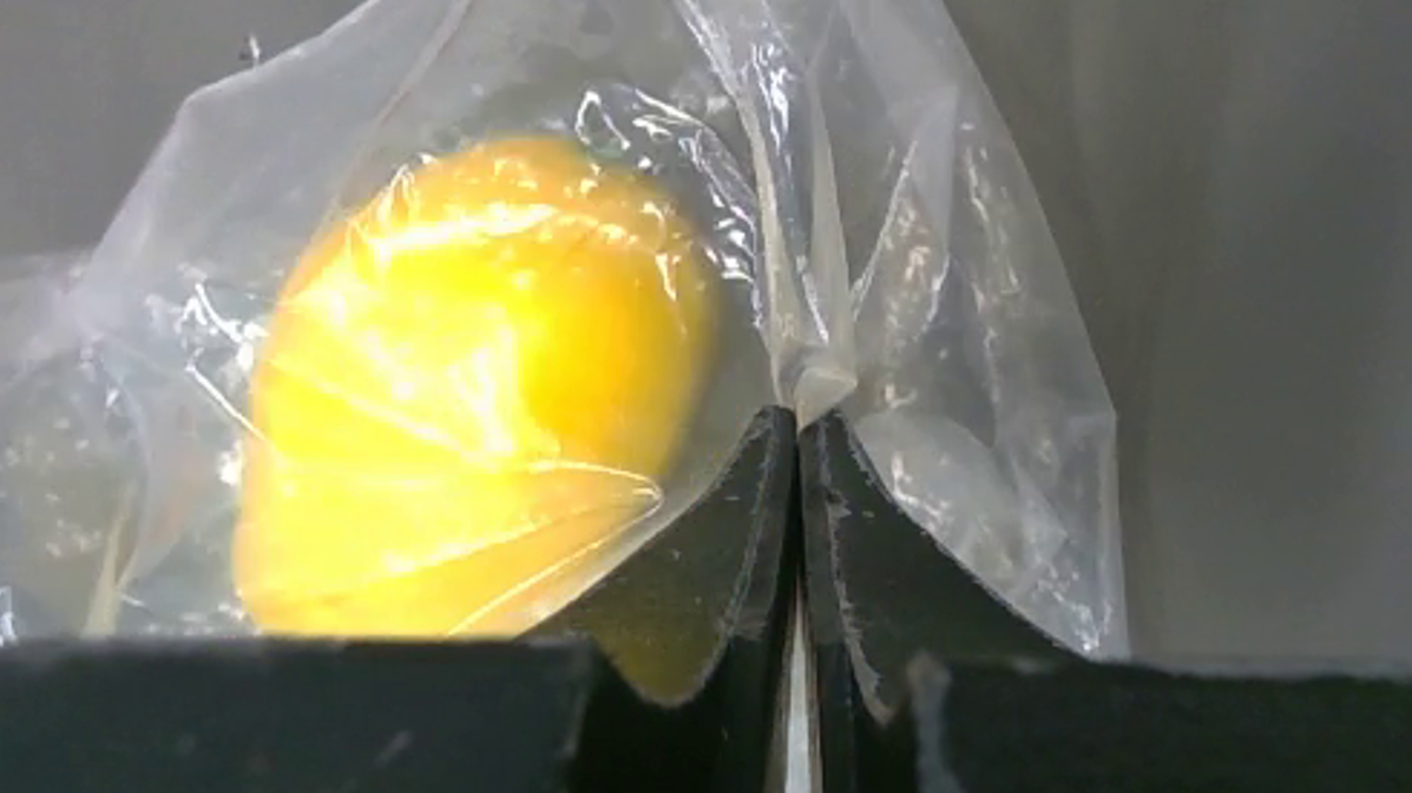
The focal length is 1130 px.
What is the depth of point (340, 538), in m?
0.153
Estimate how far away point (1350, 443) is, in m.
0.141
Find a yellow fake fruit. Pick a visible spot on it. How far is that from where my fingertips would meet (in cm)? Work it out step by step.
Where the fingertips would meet: at (799, 430), depth ≈ 14.9 cm
Yellow fake fruit: at (478, 380), depth ≈ 14.5 cm
Ahead = object depth - fingertip depth = 14.5 - 14.9 = -0.4 cm
Right of the fingertips ≈ -4.1 cm
Down from the fingertips ≈ -0.7 cm
Straight-line distance = √(ahead² + right² + down²) = √((-0.4)² + (-4.1)² + (-0.7)²) = 4.2 cm
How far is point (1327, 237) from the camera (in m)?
0.138
